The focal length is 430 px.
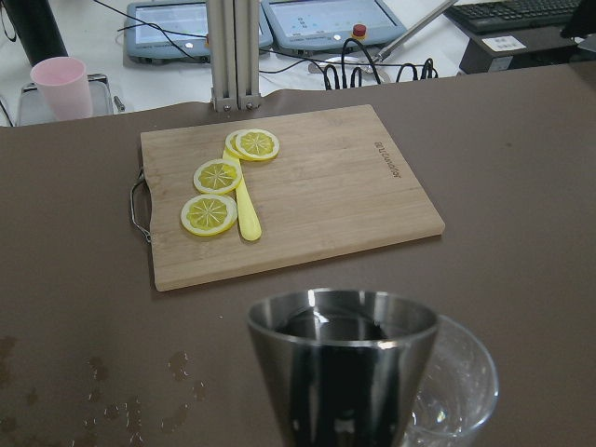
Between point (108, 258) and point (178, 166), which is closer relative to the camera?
point (108, 258)

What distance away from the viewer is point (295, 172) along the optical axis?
54.1 centimetres

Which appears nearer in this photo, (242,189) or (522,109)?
(242,189)

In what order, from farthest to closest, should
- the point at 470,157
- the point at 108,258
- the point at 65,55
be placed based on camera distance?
the point at 65,55, the point at 470,157, the point at 108,258

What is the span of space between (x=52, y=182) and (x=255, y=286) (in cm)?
28.8

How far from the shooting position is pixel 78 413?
0.368 meters

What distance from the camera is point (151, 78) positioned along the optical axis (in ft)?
2.791

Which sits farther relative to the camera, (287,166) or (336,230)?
(287,166)

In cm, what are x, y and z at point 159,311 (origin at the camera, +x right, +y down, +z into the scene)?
(-13.8, 8.5, 43.0)

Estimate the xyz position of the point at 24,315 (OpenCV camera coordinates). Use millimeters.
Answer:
(-266, 87, 419)

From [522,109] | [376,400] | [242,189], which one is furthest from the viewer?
[522,109]

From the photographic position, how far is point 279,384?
22.1cm

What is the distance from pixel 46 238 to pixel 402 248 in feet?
1.306

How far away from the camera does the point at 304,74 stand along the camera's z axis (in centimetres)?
88.3

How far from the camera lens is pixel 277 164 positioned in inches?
21.58

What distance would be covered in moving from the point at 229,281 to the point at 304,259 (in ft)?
0.272

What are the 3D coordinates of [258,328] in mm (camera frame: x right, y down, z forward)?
(-21, 54, 227)

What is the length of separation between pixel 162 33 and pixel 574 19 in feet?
2.725

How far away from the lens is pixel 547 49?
0.892 metres

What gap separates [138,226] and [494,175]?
1.512 feet

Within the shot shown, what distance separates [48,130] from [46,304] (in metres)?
0.273

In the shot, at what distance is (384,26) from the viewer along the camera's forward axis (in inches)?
38.51

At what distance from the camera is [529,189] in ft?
1.877
